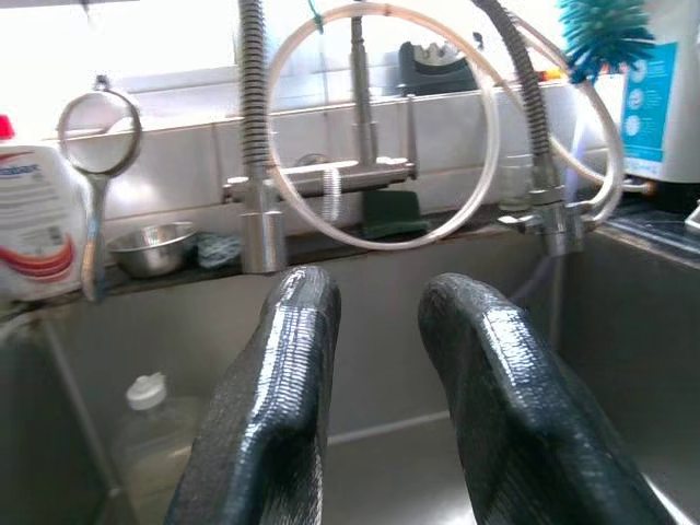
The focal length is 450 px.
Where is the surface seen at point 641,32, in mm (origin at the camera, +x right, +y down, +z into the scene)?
(201, -159, 304)

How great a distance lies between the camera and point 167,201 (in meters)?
0.433

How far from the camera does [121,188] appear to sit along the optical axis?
1.369ft

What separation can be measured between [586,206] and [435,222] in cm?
15.7

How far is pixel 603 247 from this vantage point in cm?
40.4

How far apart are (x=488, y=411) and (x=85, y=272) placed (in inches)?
16.12

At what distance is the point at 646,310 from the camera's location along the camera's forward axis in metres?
0.365

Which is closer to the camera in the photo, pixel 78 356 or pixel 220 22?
pixel 78 356

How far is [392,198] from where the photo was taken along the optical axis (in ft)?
1.539

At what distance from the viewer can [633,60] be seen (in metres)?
0.308

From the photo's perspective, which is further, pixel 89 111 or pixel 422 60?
pixel 422 60

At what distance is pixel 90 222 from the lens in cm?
38.8

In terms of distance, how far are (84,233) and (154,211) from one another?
0.067m

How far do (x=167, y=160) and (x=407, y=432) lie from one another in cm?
38.6

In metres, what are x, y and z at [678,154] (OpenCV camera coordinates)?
(0.291, -0.094, 0.390)

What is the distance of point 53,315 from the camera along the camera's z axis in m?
0.385

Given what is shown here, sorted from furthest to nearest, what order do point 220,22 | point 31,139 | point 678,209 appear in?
point 220,22 > point 678,209 > point 31,139

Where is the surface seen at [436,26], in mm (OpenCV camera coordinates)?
(72, -204, 381)

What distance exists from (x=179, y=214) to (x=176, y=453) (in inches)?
8.82

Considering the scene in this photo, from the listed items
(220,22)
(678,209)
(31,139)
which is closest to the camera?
(31,139)

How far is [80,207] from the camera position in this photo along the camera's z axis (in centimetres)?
38.1

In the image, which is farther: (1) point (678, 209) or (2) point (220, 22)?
(2) point (220, 22)

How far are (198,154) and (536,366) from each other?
423 mm
